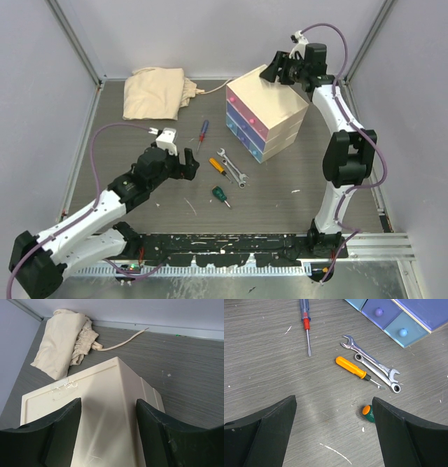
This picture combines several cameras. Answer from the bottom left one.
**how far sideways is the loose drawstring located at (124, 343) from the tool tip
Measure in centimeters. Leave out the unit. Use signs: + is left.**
-4.8

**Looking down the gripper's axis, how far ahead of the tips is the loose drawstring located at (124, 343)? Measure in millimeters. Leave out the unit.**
293

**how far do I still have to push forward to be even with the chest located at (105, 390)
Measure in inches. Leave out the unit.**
0.3

